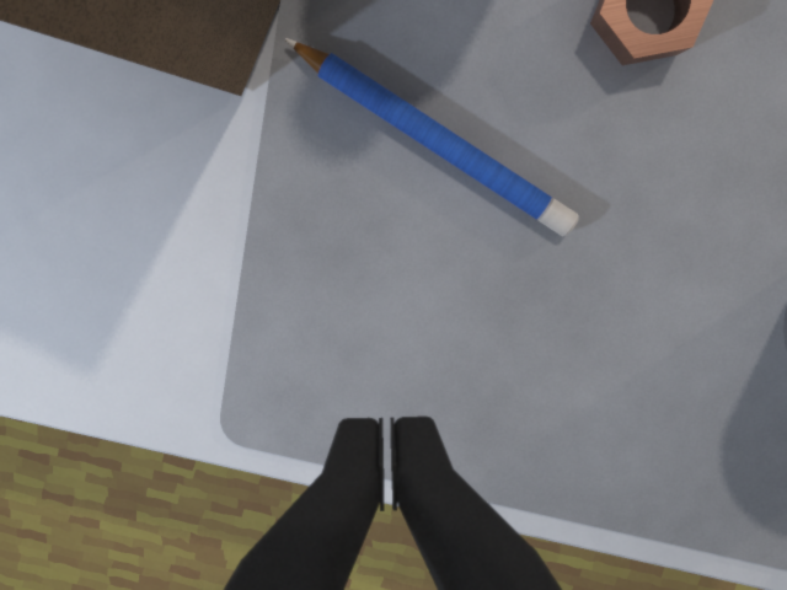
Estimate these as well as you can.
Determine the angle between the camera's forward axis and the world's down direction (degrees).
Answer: 12
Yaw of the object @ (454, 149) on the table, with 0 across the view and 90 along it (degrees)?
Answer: 33
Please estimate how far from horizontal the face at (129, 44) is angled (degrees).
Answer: 90
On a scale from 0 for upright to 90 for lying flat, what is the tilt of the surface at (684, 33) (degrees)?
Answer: 89
